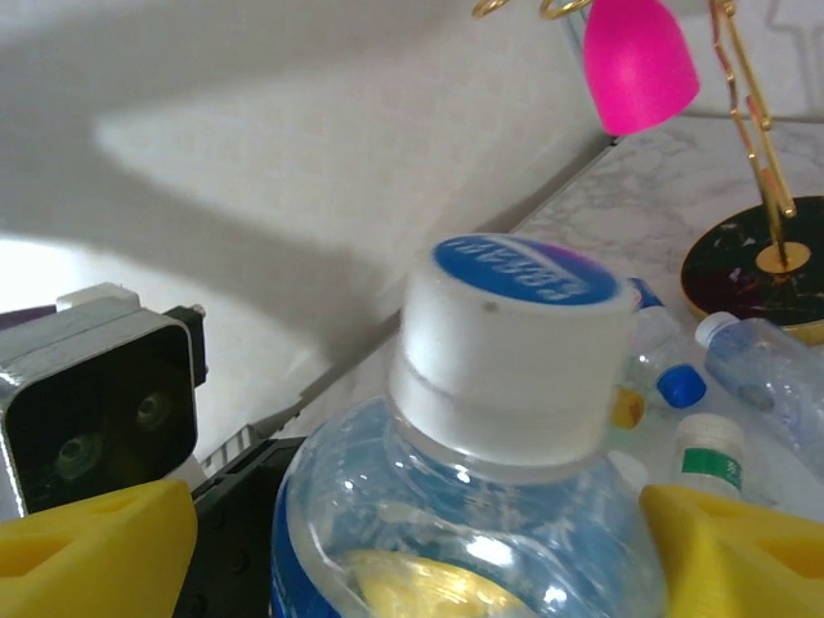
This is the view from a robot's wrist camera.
camera to the blue-capped bottle @ 465,496 distance pls
[cm] Answer in a sentence.
The distance between the lens and the blue-capped bottle @ 465,496 is 7.8 cm.
Where's the blue cap @ 683,386 relative to the claw, left or right? Answer in a sentence.
From the hand's current position, the blue cap @ 683,386 is to the right.
Based on the hand-eye camera, up or down to aim at the blue-capped bottle @ 465,496? Answer in a sentence.
Pointing the TCP at the blue-capped bottle @ 465,496 means moving it in the image up.
Relative to my fingertips, how far to the side is the blue-capped bottle @ 465,496 in cm? Answer in a sentence.
For the fingers to line up with the blue-capped bottle @ 465,496, the hand should shift 0.8 cm right.
